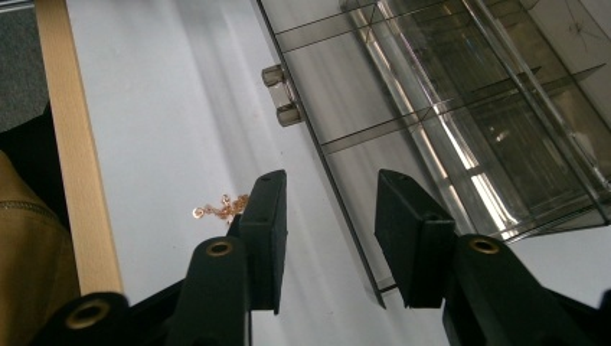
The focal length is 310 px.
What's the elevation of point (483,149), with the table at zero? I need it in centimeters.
Point (483,149) is 6.2 centimeters above the table.
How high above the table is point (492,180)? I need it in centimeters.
Measured up from the table, point (492,180) is at 5.8 centimeters.
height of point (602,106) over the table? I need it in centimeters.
Relative to the table, the height of point (602,106) is 4.0 centimeters.
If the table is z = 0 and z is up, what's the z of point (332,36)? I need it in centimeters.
Relative to the table, the height of point (332,36) is 0.0 centimeters.
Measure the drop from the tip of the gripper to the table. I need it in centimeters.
The fingertips are 11.4 centimeters off the table.
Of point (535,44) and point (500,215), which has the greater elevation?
The one that's higher is point (500,215).
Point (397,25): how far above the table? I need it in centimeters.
Relative to the table, the height of point (397,25) is 5.2 centimeters.
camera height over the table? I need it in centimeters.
The camera is 22.2 centimeters above the table.
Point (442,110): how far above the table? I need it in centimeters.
Relative to the table, the height of point (442,110) is 5.1 centimeters.
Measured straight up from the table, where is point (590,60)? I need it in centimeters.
Point (590,60) is 5.1 centimeters above the table.
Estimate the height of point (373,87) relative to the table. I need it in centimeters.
Point (373,87) is 0.0 centimeters above the table.
